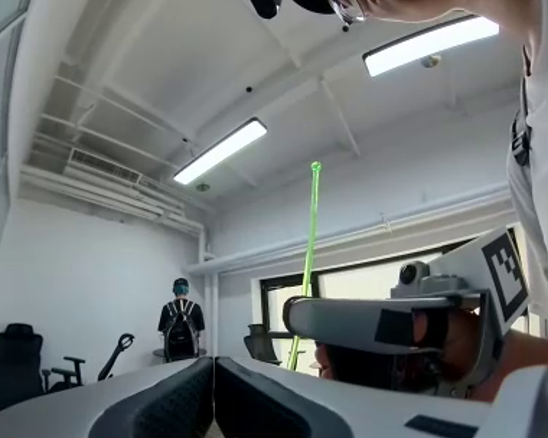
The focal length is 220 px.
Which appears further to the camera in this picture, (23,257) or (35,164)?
(35,164)

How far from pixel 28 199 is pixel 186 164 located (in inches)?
83.43

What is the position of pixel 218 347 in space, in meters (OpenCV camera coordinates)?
(-0.846, 2.166, 3.157)

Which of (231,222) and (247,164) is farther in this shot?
(231,222)

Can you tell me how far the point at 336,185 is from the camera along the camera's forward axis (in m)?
2.98

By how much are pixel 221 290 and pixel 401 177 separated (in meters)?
3.13

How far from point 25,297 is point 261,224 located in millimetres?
3313

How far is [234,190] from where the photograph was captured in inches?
146.81

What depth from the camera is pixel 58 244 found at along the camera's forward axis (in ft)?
5.95

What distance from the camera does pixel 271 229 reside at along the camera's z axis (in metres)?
3.25

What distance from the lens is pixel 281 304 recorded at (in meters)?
3.24

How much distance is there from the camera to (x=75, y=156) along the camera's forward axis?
1706 mm

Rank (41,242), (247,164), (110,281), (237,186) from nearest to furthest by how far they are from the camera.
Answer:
(41,242), (110,281), (247,164), (237,186)

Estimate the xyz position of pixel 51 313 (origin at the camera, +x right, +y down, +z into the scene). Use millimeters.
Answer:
(-2471, 1032, 1471)

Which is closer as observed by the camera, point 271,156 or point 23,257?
point 23,257

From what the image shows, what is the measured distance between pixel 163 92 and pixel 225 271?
2.83 metres

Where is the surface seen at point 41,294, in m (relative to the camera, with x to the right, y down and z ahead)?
(-2.567, 0.797, 1.440)

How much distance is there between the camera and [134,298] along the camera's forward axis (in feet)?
8.20

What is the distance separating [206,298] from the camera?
3376 mm

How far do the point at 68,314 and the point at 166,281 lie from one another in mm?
1573

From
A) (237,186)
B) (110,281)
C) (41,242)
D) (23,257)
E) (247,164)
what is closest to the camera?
(23,257)

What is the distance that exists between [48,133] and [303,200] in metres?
3.52

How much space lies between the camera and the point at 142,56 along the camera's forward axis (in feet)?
5.27
